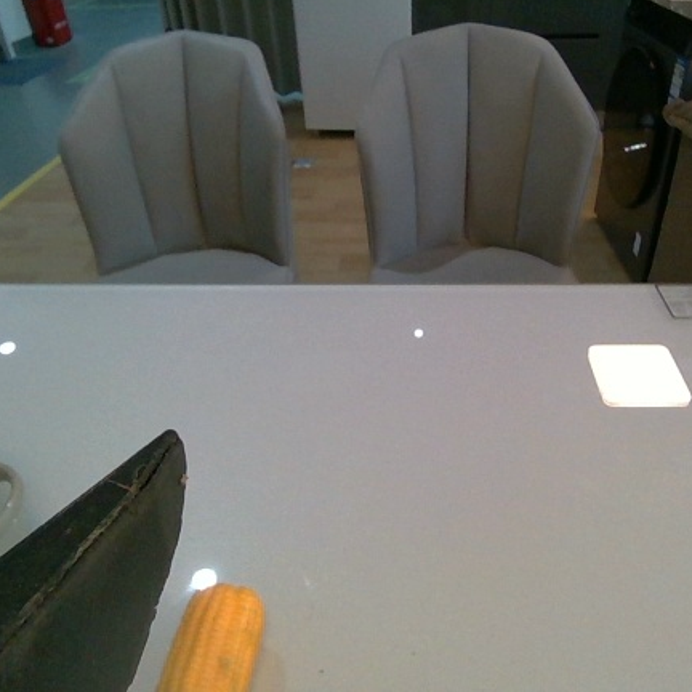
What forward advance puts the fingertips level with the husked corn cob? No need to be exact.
152 mm
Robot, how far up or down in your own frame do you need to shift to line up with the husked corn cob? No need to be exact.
down by 284 mm
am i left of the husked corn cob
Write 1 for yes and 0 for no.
0
